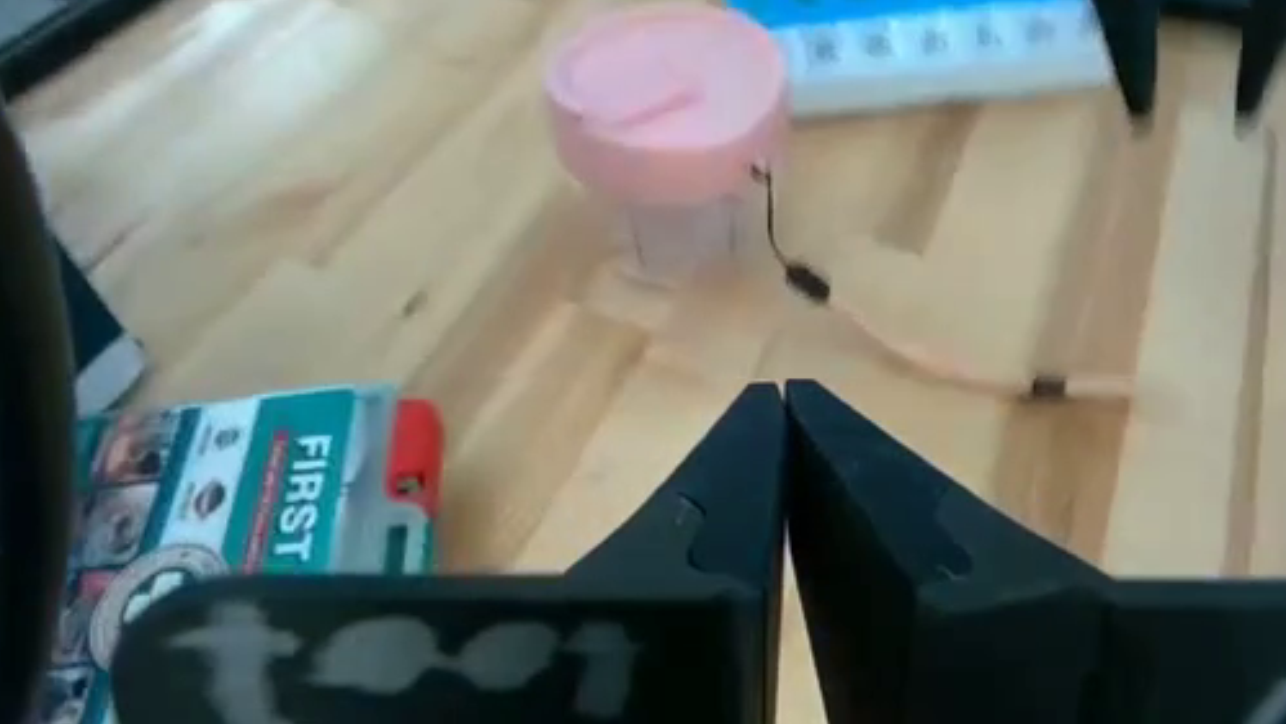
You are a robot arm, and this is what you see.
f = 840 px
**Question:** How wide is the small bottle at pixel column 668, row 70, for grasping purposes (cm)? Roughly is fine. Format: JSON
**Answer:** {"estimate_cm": 8}

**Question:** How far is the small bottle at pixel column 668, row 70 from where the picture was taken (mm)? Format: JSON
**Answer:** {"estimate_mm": 314}

